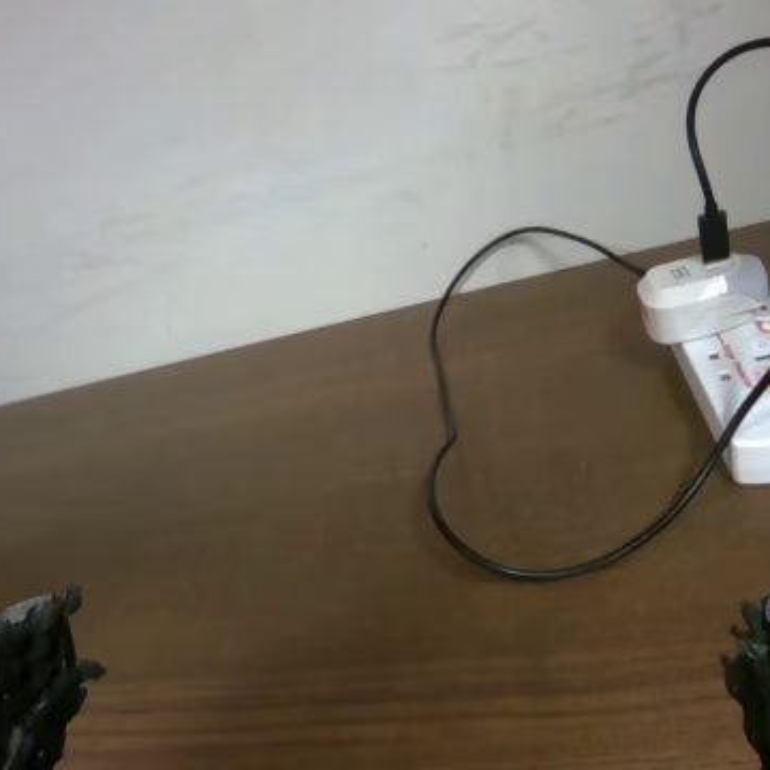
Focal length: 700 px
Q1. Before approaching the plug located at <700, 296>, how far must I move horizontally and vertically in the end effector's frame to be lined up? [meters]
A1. 0.16 m right, then 0.04 m down

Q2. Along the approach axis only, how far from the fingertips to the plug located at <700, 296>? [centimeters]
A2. About 30 cm

